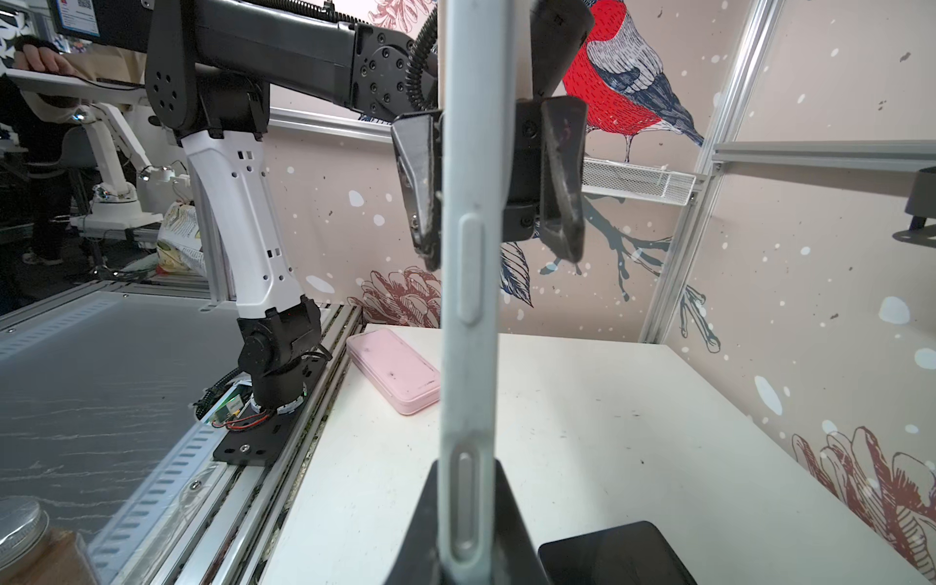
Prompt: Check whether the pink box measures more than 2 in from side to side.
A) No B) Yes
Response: B

